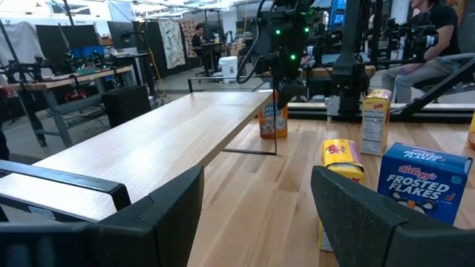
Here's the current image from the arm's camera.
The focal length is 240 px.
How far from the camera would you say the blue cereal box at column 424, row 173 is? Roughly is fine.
0.25 m.

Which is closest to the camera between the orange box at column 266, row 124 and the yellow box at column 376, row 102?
The yellow box.

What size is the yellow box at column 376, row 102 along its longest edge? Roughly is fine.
0.14 m.

